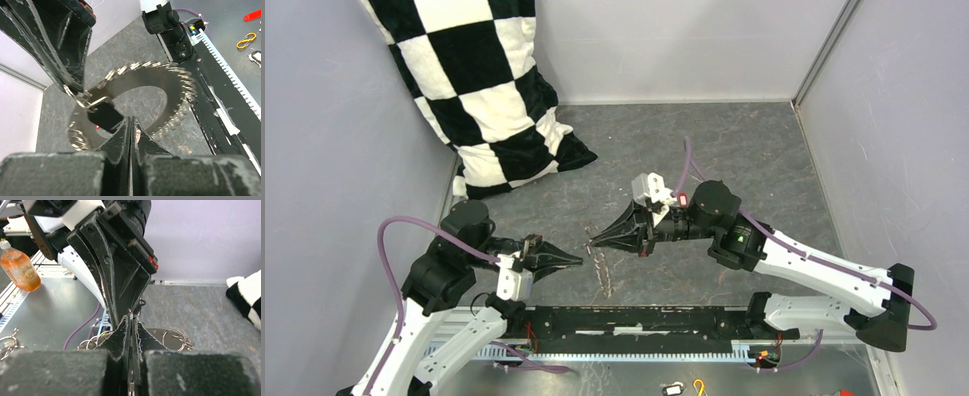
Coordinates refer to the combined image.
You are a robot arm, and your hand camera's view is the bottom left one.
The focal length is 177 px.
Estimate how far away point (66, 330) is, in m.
0.582
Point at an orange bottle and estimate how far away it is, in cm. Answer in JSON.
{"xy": [18, 269], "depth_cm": 64.0}
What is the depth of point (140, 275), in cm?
22.3
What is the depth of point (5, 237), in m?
1.133
